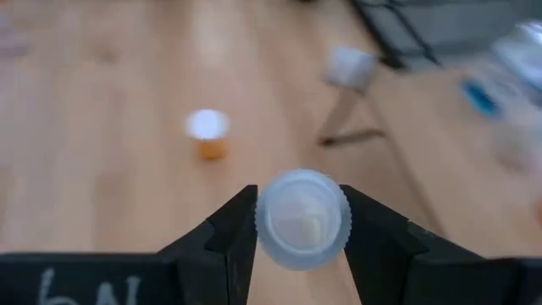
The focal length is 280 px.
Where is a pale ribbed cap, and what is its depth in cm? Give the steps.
Location: (304, 218)
Edge pixels: (299, 169), (308, 269)
Size in pixels = √((308 - 299)² + (269 - 169)²) = 100 px
Actual size ≈ 3.4 cm
Depth = focal length × actual size / size in pixels = 280 × 3.4 / 100 = 9.5 cm
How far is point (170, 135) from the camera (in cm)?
40.5
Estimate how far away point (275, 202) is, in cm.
9.4
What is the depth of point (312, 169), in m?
0.41
